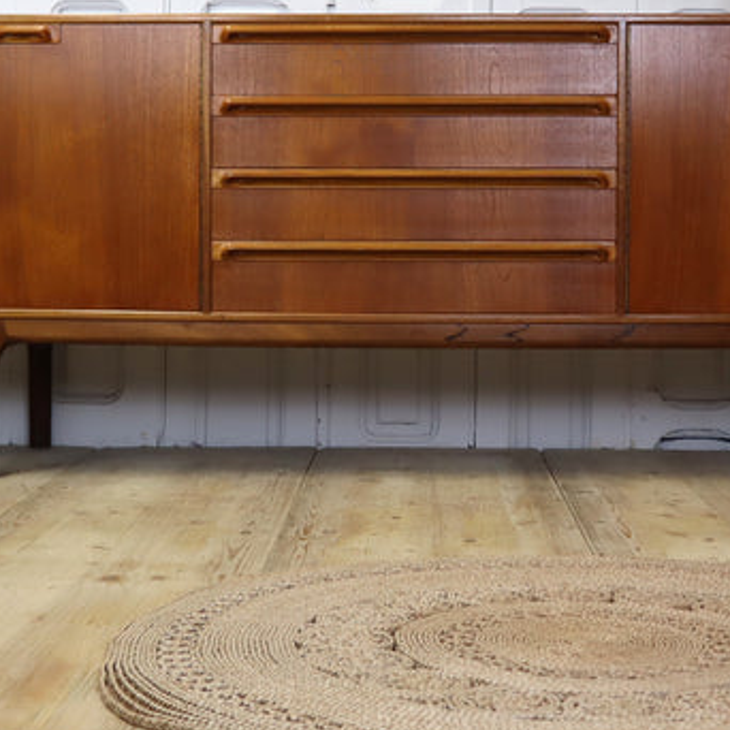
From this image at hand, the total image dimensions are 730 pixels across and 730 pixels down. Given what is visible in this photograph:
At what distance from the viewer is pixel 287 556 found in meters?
2.10

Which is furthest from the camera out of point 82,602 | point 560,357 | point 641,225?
point 560,357

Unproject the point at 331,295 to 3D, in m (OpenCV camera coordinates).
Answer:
(-0.06, -0.12, 2.65)

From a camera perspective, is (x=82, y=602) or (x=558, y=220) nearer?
(x=82, y=602)

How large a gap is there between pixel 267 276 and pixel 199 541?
0.61 metres

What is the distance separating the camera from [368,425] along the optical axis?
3125 millimetres

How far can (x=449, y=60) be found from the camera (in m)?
2.61

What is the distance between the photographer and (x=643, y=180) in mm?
2591

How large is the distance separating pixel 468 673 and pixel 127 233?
1.39 metres

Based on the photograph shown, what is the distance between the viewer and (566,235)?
2.61 metres

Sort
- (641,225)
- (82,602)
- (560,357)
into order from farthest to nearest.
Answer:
(560,357), (641,225), (82,602)

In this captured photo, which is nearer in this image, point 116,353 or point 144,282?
point 144,282

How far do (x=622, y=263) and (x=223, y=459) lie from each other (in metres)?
0.89

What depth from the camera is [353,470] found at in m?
2.84

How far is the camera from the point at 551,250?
2.61 m

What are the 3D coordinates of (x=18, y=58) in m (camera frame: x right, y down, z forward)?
(-0.60, -0.53, 2.64)

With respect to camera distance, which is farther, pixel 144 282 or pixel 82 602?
pixel 144 282

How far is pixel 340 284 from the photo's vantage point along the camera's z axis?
8.69 feet

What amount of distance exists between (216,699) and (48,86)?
153 centimetres

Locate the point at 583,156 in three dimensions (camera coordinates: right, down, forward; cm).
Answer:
(38, -36, 260)

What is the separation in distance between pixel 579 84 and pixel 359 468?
82 centimetres

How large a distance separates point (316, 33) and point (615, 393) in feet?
3.28

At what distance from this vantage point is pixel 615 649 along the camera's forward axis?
5.08 feet
